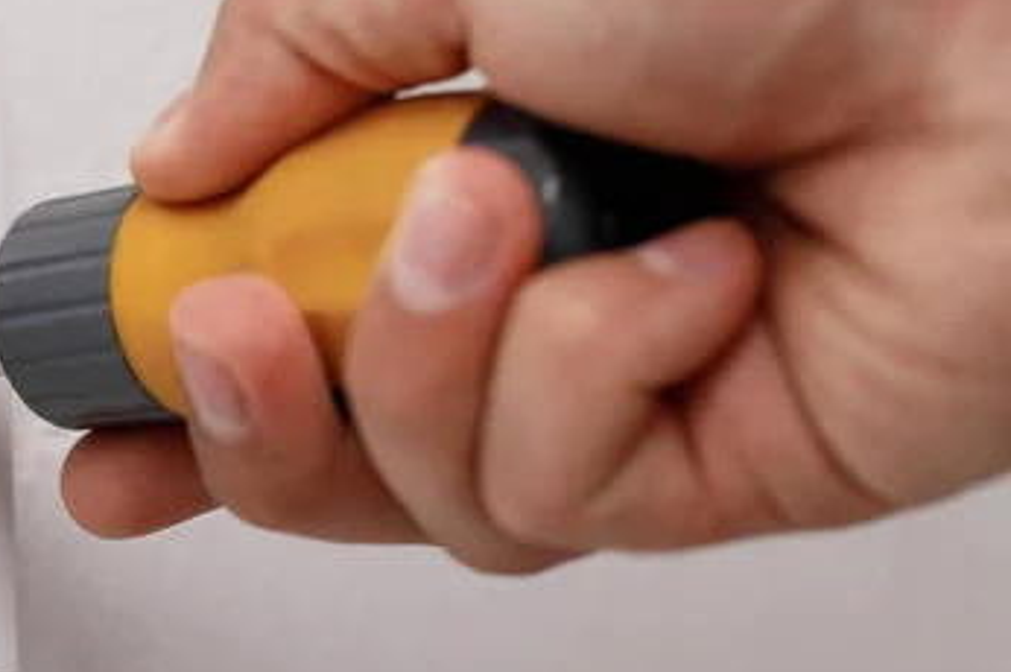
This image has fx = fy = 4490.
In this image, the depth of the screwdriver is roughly 47.9 cm.
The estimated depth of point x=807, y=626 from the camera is 65.4 cm.
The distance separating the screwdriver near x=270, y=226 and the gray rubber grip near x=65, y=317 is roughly 4.3 cm.
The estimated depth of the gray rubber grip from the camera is 51.4 cm.
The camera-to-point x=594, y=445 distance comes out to 45.5 cm.
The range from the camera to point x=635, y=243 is 45.6 cm.
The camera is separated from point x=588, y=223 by 45.0 cm.
